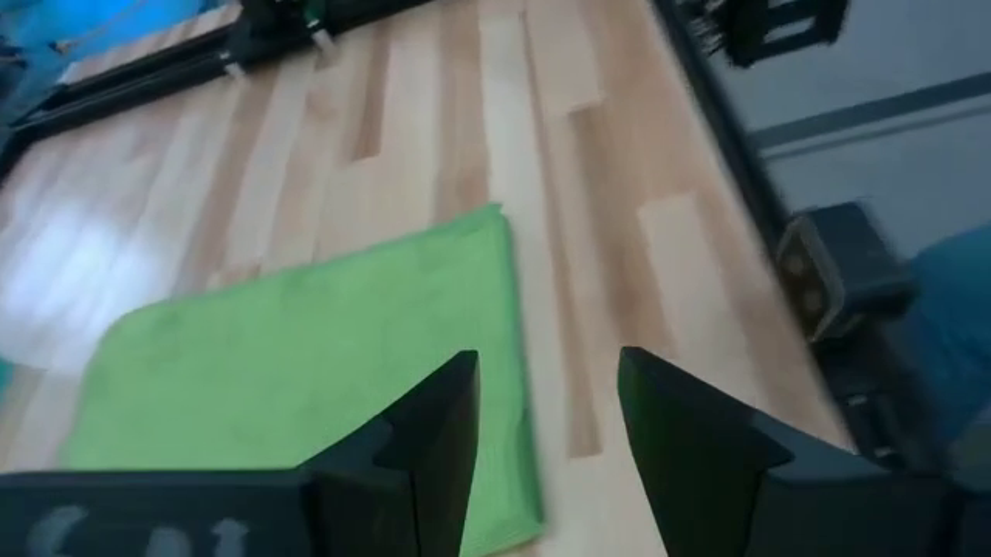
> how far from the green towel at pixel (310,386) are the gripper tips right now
Roughly 21.6cm.
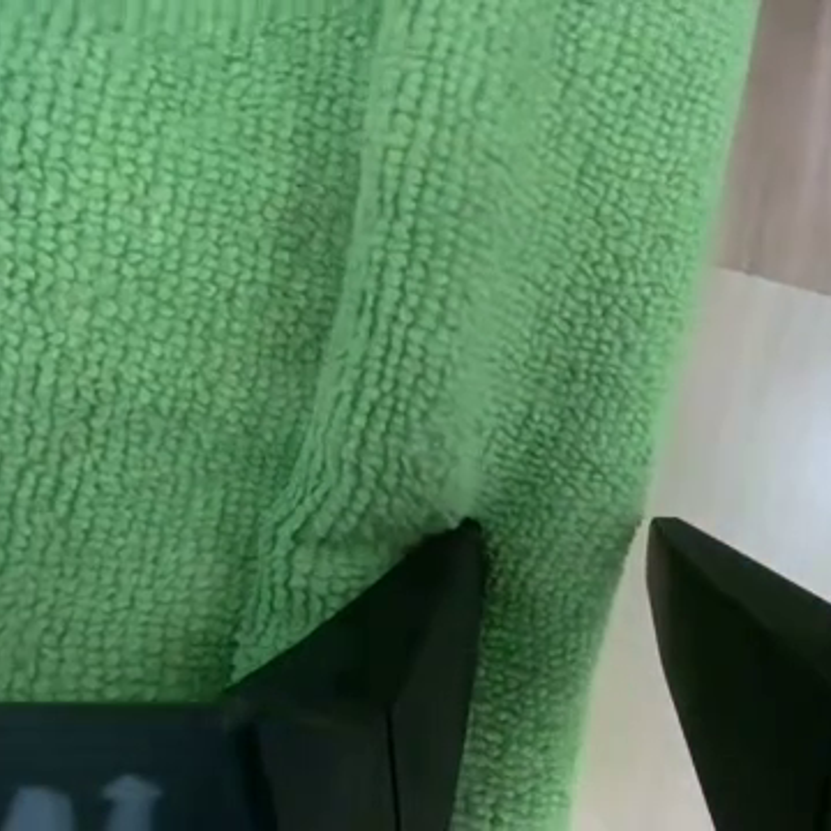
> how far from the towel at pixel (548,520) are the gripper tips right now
Roughly 0.5cm.
